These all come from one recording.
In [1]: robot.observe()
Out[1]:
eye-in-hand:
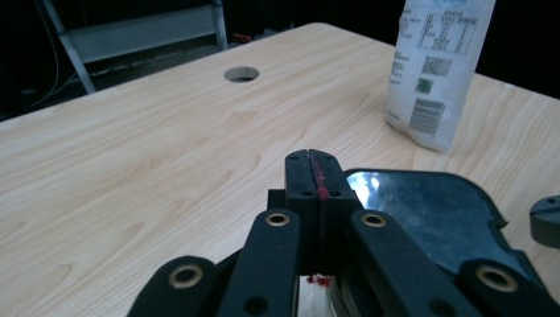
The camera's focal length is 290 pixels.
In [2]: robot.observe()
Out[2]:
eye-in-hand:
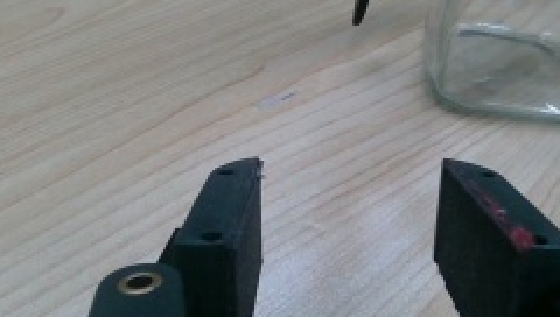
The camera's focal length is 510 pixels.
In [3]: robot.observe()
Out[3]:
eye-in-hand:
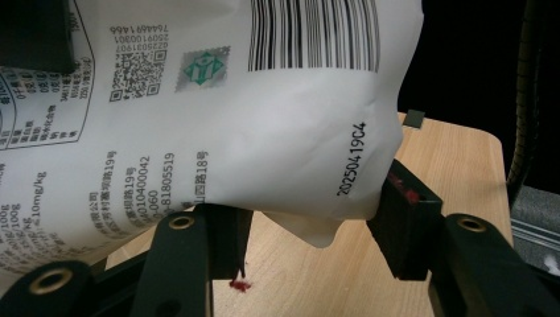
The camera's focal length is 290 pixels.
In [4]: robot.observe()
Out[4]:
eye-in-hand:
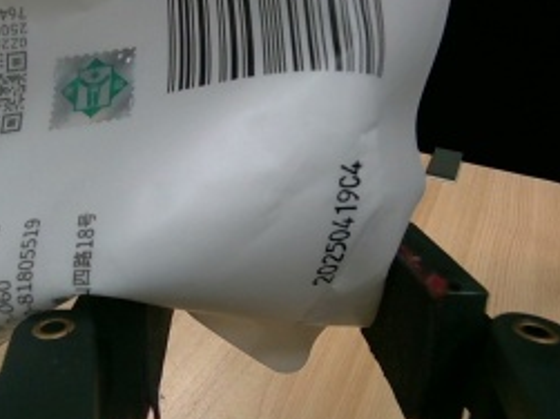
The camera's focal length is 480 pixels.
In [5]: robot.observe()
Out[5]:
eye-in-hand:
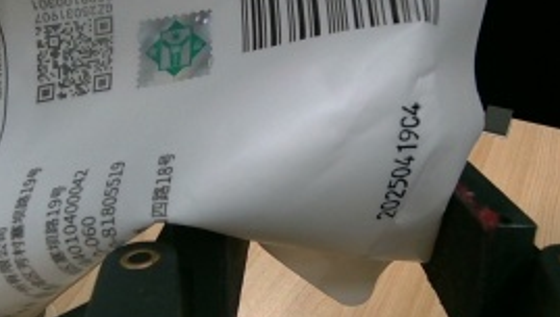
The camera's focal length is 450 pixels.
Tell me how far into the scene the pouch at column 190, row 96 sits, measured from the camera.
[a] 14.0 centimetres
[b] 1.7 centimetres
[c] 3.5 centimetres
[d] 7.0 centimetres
[d]
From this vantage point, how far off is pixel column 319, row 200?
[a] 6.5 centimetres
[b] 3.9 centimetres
[a]
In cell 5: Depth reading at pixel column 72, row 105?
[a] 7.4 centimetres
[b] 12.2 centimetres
[a]
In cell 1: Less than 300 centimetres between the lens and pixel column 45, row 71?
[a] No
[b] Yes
[b]
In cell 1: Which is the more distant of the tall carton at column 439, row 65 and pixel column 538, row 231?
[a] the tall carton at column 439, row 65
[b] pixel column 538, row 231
[a]
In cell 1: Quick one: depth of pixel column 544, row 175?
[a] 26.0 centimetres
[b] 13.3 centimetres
[a]
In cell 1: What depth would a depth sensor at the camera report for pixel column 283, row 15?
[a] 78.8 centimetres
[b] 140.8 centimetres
[b]
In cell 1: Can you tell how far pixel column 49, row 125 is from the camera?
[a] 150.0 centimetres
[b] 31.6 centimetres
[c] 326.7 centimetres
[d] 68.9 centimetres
[b]
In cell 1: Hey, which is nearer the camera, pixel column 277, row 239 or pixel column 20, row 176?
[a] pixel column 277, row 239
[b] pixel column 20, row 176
[a]
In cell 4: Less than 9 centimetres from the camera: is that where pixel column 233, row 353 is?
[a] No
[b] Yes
[a]
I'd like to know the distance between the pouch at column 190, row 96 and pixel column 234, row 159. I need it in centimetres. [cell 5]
1.4 centimetres
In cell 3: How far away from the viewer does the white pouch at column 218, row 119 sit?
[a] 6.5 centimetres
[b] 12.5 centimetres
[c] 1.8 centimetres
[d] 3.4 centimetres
[a]
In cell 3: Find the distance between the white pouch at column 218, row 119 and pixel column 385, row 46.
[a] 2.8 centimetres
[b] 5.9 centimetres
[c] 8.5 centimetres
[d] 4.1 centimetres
[d]
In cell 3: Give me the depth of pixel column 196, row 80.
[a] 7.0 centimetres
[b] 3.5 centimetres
[a]
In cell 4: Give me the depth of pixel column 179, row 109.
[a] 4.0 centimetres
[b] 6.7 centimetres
[b]
